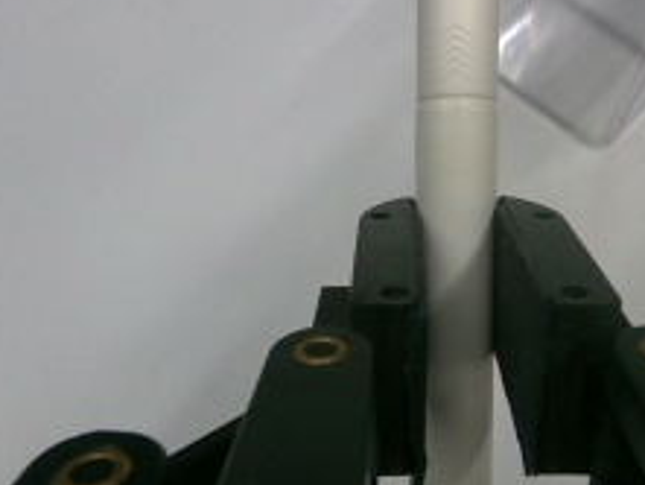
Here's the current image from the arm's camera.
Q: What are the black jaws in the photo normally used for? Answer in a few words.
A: grasping and holding objects
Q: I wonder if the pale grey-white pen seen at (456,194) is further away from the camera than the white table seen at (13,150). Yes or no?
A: no
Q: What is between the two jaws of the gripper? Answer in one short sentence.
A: A whitish, pen-like stick is between the gripper's two jaws.
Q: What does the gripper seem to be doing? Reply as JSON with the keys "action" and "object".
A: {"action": "gripping", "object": "white pen-like stick"}
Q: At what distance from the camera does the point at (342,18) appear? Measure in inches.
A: 9.6 inches
